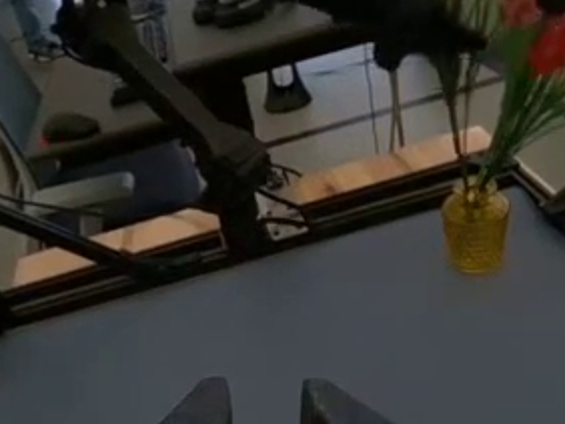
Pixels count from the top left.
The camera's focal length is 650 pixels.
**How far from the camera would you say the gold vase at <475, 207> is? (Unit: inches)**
Around 28.5 in.

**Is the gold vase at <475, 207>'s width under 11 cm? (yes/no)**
yes

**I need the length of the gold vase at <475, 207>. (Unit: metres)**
Approximately 0.101 m.

